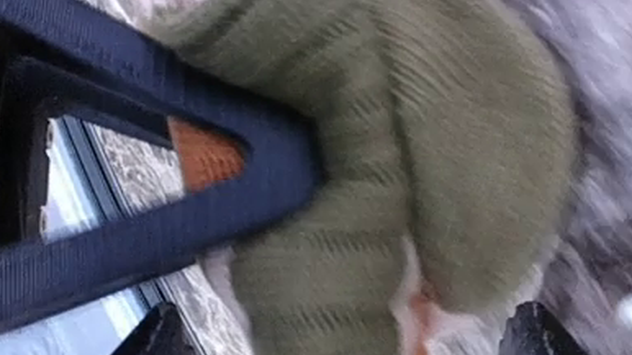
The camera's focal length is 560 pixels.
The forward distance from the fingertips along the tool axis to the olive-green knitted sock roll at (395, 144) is 0.022 meters.
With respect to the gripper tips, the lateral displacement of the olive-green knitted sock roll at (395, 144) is 0.006 meters right.
